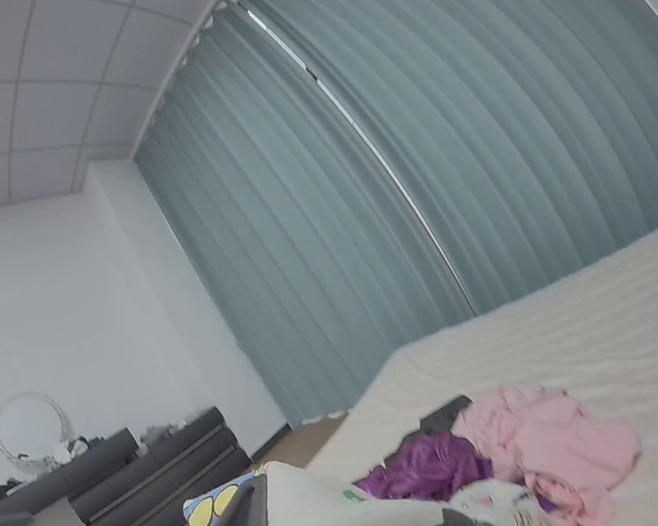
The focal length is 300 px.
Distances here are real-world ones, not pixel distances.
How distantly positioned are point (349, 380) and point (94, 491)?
1.72 m

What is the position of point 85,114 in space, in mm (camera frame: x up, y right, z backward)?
(1230, -1735, -1736)

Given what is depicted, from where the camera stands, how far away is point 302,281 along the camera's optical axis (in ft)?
6.25

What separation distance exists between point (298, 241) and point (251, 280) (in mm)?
500

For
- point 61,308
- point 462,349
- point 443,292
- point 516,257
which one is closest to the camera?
point 462,349

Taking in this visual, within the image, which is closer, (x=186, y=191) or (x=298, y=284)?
(x=298, y=284)

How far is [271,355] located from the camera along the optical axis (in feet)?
7.09

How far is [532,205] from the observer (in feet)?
4.19

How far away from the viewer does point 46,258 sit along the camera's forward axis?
1776 millimetres

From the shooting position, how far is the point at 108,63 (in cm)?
156.6

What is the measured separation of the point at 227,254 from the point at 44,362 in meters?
1.57

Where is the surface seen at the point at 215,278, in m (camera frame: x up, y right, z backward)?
(-0.104, -0.884, -2.274)

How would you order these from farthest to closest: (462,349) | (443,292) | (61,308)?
(61,308), (443,292), (462,349)

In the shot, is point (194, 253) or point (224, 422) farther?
point (194, 253)

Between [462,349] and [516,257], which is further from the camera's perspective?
[516,257]

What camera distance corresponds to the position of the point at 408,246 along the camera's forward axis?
5.136 feet

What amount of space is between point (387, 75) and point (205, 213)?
1534 mm

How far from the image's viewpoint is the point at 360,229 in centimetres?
166.5

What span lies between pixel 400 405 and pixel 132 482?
5.365ft

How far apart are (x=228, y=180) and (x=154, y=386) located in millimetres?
1663

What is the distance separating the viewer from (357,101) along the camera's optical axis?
1.53 meters

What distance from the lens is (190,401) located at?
2050 millimetres

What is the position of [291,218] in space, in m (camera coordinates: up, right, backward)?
(0.275, -0.219, -1.845)
